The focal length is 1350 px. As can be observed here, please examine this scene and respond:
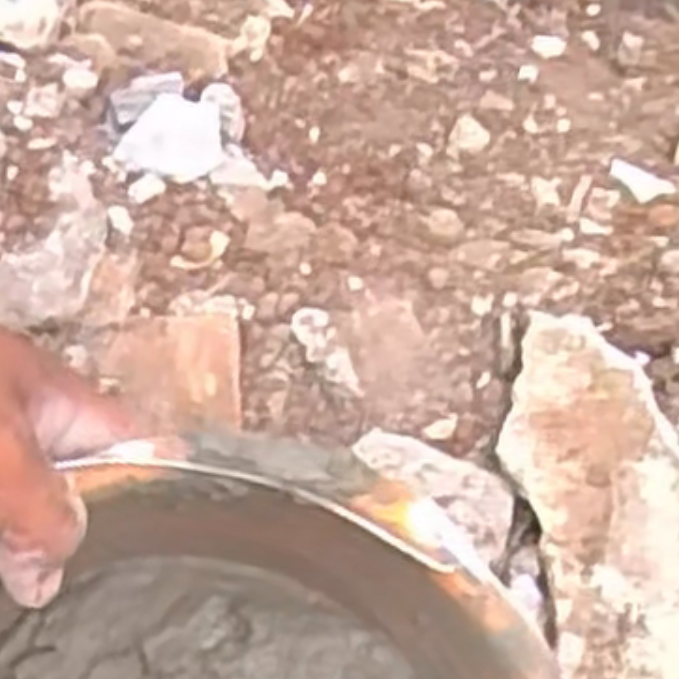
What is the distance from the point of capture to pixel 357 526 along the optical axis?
48.2 cm

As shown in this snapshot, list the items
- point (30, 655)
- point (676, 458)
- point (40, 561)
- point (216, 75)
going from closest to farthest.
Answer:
point (40, 561) → point (30, 655) → point (676, 458) → point (216, 75)

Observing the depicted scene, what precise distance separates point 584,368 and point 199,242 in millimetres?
218

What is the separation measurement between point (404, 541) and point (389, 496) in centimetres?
1.6

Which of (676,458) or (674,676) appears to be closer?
(674,676)

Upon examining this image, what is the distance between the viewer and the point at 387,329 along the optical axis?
2.403 ft

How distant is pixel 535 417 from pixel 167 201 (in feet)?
0.756

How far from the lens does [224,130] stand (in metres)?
0.762

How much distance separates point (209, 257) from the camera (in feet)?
2.419

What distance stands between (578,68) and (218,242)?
14.46 inches

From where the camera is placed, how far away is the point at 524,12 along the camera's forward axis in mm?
1004

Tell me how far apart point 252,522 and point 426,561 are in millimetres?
65

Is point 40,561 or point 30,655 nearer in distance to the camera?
point 40,561

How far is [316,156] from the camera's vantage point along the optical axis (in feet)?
2.622

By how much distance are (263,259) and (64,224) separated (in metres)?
0.112

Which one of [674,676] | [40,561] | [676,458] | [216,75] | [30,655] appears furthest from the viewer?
[216,75]

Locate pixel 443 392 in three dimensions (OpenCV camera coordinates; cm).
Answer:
(5.5, 2.8, 72.7)

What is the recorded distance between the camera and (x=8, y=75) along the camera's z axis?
2.484 ft

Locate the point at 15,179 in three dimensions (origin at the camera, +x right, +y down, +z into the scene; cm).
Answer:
(-17.4, -8.6, 71.3)

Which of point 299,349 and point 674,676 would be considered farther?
point 299,349

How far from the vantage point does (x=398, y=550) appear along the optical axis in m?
0.484

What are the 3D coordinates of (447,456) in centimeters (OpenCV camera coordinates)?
(5.6, 6.0, 70.8)

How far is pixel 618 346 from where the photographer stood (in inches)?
29.92
